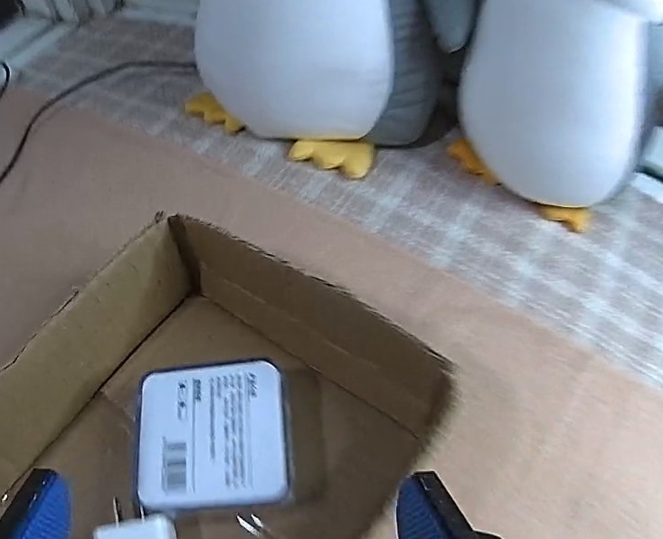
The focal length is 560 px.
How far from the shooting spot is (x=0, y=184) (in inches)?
15.63

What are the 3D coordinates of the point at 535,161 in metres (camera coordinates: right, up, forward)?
(0.124, 0.066, 0.317)

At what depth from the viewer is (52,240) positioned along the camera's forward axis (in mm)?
354

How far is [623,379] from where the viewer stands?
10.97 inches

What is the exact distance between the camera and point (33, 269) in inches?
13.36

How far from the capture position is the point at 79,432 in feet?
0.868

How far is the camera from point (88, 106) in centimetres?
44.9

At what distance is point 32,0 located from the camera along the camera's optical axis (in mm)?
530

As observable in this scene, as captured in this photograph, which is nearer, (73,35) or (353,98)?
(353,98)

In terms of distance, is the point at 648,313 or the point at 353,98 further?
the point at 353,98

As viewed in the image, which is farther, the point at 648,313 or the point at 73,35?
the point at 73,35

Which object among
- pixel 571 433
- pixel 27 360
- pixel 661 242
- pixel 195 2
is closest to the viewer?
pixel 27 360

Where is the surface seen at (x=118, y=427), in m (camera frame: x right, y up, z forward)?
(-0.110, -0.082, 0.267)

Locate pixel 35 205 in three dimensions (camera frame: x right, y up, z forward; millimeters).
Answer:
(-220, 53, 376)

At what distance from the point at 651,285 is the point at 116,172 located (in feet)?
1.254

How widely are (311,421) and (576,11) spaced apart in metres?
0.253

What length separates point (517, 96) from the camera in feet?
0.980

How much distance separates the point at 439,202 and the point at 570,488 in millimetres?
195

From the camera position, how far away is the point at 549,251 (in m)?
0.335

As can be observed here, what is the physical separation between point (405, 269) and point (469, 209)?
0.069 metres

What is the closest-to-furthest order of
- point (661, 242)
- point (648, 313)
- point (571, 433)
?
point (571, 433), point (648, 313), point (661, 242)

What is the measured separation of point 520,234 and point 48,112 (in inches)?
16.09

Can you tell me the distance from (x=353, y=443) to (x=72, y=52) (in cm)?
50.1
